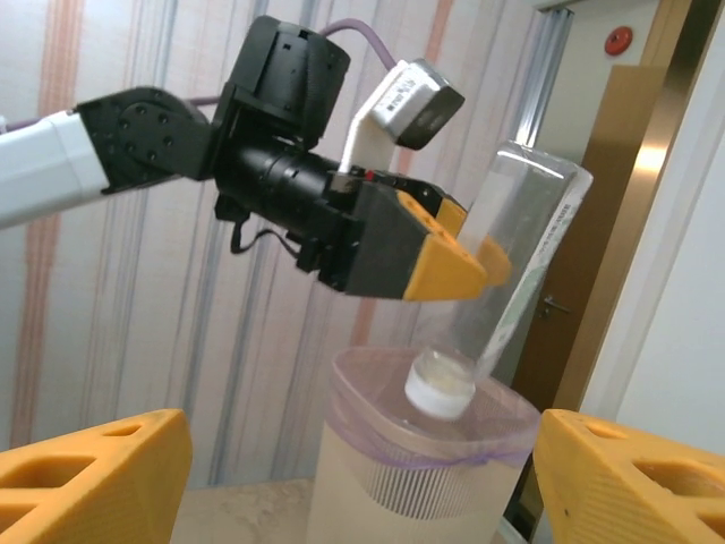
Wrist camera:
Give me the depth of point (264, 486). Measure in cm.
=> Somewhere near 77.1 centimeters.
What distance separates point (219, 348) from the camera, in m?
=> Estimated at 0.755 meters.
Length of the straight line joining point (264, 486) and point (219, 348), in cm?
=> Best guess: 25.5 centimeters.
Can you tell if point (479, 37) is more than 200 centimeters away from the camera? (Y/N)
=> N
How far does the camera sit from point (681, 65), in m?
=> I'd say 0.717 meters.
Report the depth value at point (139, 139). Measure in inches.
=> Point (139, 139) sits about 11.0 inches away.
